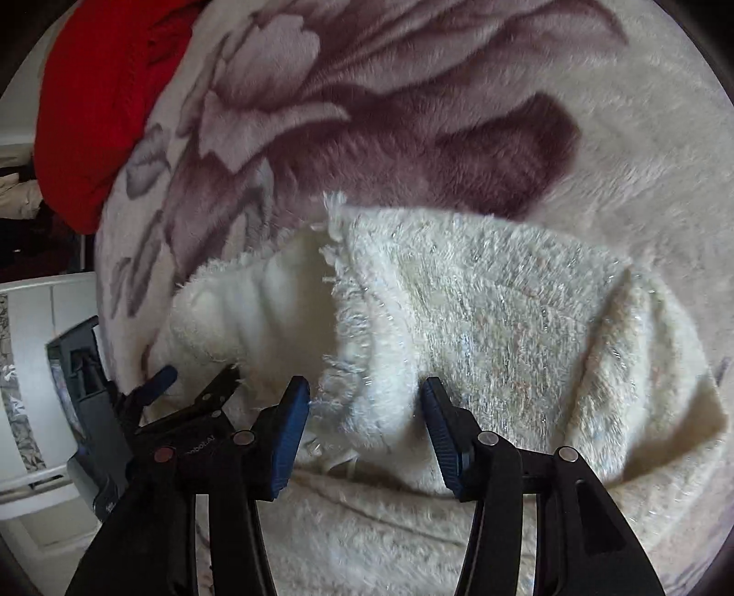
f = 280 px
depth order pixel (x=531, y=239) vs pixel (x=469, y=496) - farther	Pixel (x=531, y=239).
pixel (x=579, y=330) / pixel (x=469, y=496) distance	3.1in.
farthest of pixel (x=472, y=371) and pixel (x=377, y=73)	Pixel (x=377, y=73).
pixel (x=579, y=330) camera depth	3.6in.
